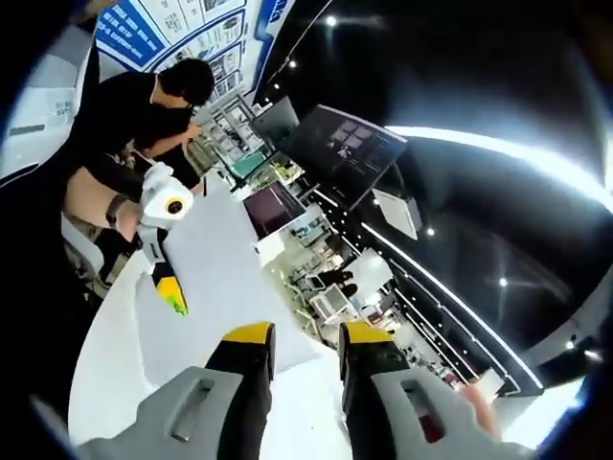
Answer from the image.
camera-nearest of the spot at 418,212 and the spot at 268,359: The spot at 268,359.
farther one between the spot at 238,188 and the spot at 441,261: The spot at 441,261.
the spot at 428,99 distance from viewpoint: 1.49 metres.
the spot at 469,303 range from camera: 2.93 metres.
the spot at 287,137 camera distance: 1.03 metres.
line length the spot at 418,212 to the spot at 287,137: 2.75 metres.
